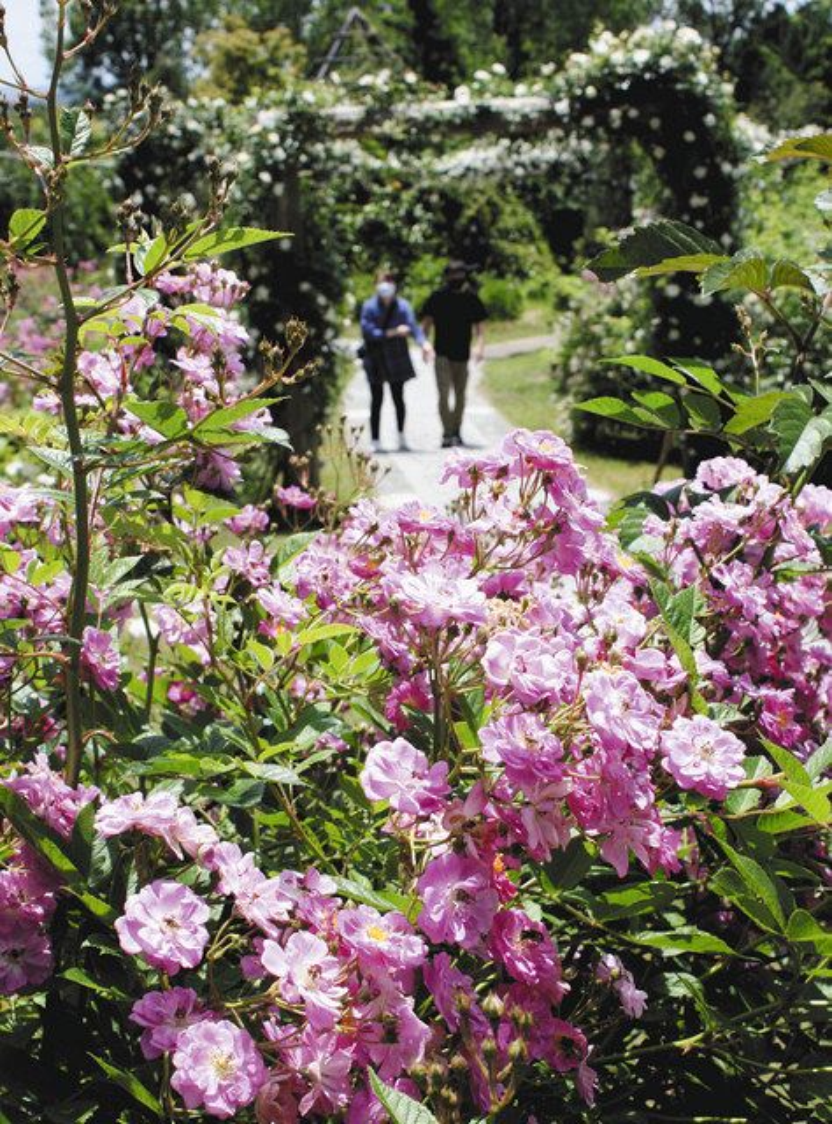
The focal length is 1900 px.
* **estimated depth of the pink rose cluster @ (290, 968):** 89 centimeters.
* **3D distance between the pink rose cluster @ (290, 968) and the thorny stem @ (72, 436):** 27 centimeters.
